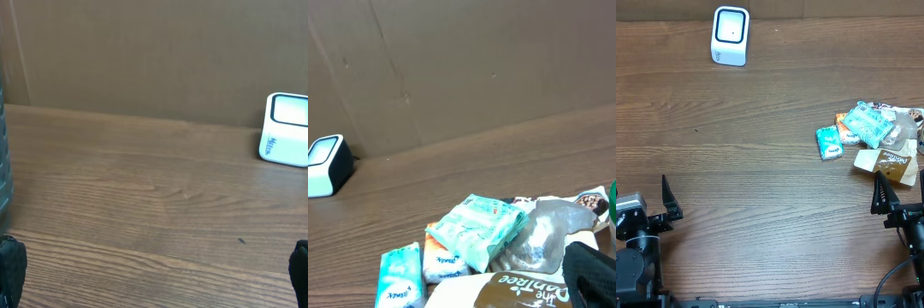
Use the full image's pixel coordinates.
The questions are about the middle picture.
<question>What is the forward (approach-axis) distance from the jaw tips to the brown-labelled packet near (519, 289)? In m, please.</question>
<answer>It's 0.067 m.</answer>
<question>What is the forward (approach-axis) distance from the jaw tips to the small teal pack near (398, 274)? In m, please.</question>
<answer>It's 0.146 m.</answer>
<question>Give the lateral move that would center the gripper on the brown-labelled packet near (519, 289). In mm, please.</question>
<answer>From here, 63 mm right.</answer>
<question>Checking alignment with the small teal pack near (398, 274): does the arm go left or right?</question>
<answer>Left, that's it.</answer>
